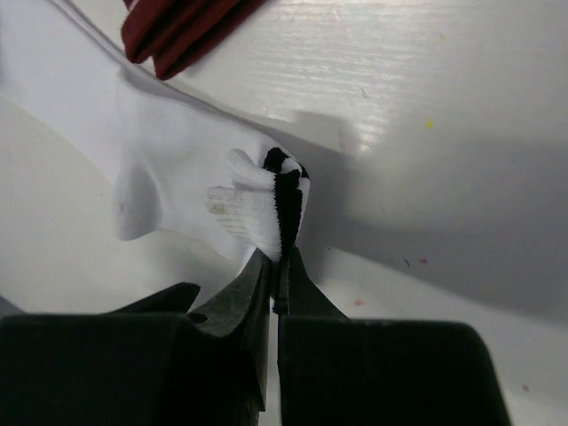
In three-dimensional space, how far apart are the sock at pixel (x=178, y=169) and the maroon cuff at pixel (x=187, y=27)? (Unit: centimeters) 7 cm.
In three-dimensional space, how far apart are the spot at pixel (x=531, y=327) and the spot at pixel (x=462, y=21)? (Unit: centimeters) 11 cm.
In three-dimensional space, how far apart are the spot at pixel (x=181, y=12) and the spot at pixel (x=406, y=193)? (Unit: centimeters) 10 cm.
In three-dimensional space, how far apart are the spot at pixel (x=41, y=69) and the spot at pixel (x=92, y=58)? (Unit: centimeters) 5 cm.
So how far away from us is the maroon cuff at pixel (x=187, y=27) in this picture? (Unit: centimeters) 13 cm.
